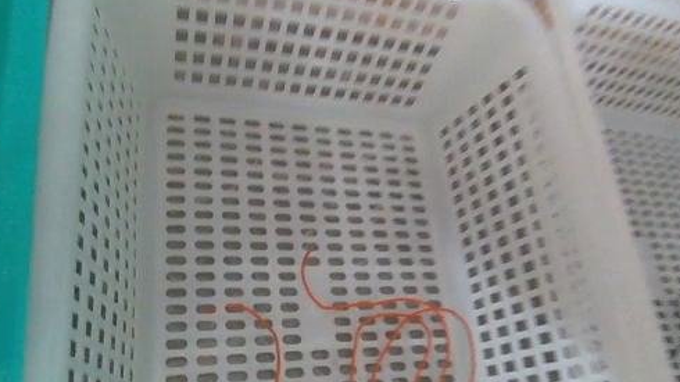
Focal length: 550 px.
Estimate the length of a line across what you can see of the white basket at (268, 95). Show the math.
Actual size ≈ 27.3 cm
Opposite edges: (37, 240), (642, 279)
Size in the image = √((642 − 37)² + (279 − 240)²) = 606 px
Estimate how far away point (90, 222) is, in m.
0.23
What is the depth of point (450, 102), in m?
0.37
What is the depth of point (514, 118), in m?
0.33
